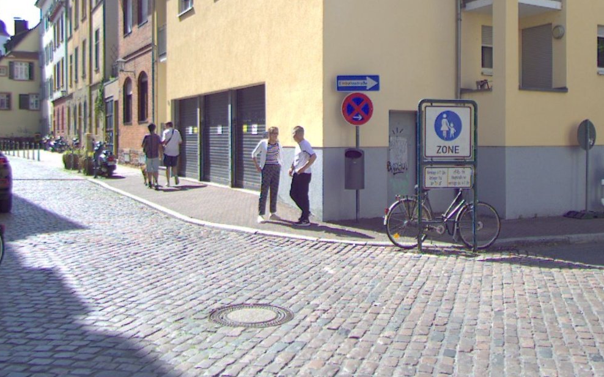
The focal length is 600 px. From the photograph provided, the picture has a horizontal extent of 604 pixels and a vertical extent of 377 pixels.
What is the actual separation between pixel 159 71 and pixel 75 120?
20.1 meters

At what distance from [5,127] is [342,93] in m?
56.5

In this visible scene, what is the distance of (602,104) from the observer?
12617 mm

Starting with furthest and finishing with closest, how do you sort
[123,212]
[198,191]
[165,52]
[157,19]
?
[157,19], [165,52], [198,191], [123,212]

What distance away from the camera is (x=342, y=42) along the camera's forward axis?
11.0 meters

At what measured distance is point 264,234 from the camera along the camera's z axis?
9430mm

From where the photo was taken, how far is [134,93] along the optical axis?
23897 mm

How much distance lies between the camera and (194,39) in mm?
16990

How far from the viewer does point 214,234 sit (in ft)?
30.9

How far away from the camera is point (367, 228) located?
10.2 meters

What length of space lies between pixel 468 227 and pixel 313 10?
15.6 ft

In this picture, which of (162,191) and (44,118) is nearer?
(162,191)

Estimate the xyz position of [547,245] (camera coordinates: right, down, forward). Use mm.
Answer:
(3611, 813, 8769)

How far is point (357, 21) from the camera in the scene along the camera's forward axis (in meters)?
11.1

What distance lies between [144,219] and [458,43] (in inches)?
279

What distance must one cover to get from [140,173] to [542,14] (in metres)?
11.7

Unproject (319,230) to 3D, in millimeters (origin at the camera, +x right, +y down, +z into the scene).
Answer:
(300, 669, 10342)

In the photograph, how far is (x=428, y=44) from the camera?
11.9 meters

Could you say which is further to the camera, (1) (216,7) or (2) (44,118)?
(2) (44,118)

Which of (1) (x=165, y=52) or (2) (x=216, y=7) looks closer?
(2) (x=216, y=7)

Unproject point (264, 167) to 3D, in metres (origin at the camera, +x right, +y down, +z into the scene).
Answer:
(-0.67, -0.37, 10.88)

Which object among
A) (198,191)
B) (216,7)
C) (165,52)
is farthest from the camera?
(165,52)

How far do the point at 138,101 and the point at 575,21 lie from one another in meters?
17.0
